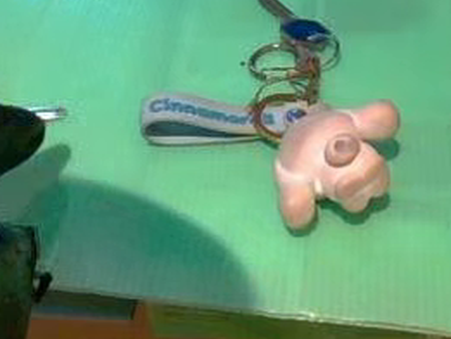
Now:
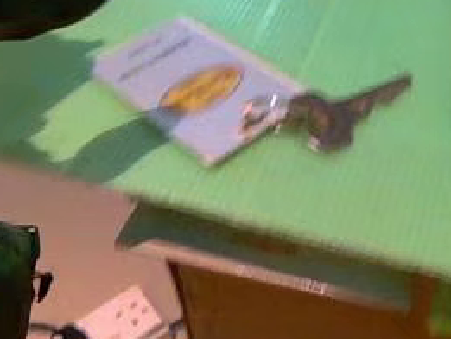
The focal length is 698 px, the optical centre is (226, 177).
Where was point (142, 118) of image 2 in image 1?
out of view
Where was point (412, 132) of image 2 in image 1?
[99, 153]
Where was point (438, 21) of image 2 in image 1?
[136, 36]
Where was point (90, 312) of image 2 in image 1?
out of view
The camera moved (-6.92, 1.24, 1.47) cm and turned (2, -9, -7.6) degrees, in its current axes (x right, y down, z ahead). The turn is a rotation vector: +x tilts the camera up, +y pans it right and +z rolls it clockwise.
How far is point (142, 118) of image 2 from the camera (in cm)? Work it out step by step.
Match in image 1: out of view, so can't triangulate
Depth by eye ≈ 25.6 cm
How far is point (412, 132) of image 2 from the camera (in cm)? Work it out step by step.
Match in image 1: (99, 153)
Lens distortion: small
With the camera's turn undone = (99, 153) rotated by (-2, 9, 7.6) degrees = (212, 168)
Disparity in x = 212 − 412 = -200 px
Pixels from centre = 212 − 226 = -14 px
Depth = (focal length × move right − pixels from centre × move ahead) ÷ disparity = (698 × (-6.92) − (-14) × 1.47) ÷ (-200) = (-4830.16 − (-20.58)) ÷ (-200) = -4809.58 ÷ (-200) = 24.0 cm
